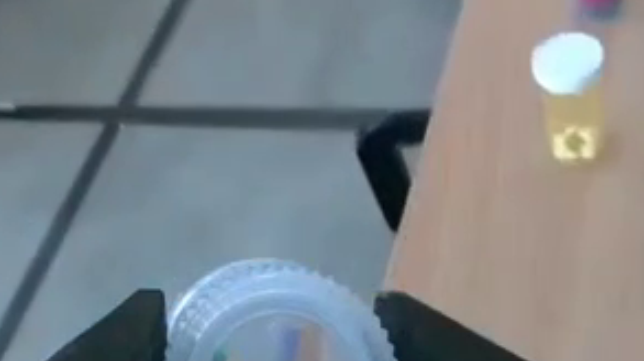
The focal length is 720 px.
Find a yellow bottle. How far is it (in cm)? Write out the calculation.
Location: (568, 56)
Edges: (543, 97), (601, 97)
Apparent span = 601 - 543 = 58 px
True span: about 2.4 cm
Distance = focal length * true span / apparent span = 720 * 2.4 / 58 = 29.8 cm
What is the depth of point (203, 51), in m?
2.104
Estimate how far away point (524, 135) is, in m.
0.338
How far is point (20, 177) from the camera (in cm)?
216.6
